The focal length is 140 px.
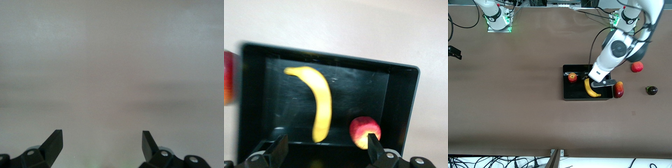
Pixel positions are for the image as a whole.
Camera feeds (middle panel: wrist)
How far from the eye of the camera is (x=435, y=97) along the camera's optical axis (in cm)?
38.6

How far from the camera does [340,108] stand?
353 millimetres

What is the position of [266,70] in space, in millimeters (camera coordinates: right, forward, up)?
(-165, 313, 35)

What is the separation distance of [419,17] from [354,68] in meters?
0.210

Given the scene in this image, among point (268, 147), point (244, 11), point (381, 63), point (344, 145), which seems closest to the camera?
point (381, 63)

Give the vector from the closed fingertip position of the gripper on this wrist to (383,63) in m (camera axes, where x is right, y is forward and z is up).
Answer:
(0.096, 0.085, 0.103)

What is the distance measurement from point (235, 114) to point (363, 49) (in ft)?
1.146

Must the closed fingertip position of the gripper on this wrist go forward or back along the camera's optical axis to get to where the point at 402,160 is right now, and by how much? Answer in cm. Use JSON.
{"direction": "back", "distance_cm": 5.9}

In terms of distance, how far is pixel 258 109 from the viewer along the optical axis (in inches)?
11.71

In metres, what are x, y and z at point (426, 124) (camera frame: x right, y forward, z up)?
(0.264, 0.397, -0.116)

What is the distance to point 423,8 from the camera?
1.115 feet

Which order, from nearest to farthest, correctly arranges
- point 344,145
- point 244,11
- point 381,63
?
1. point 381,63
2. point 244,11
3. point 344,145

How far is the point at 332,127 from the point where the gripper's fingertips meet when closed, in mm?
201

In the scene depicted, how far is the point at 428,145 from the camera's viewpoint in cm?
40.9

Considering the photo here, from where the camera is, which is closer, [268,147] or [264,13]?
[264,13]

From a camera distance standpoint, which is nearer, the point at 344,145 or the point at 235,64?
the point at 235,64

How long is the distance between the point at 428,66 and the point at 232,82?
1.555ft

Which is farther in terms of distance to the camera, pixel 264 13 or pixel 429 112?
pixel 429 112

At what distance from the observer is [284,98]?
13.01 inches

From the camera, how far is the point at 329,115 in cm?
31.1

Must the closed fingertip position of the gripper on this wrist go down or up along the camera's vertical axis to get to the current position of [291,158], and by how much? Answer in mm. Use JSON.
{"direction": "down", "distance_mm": 99}

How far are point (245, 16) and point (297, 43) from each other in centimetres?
12.1

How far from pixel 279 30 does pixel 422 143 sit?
502 mm

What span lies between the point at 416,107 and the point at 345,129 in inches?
8.34

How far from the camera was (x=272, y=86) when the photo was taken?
323 millimetres

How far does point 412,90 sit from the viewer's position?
26.8 centimetres

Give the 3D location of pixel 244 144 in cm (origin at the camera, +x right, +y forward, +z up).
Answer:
(-17.9, 26.1, -11.5)
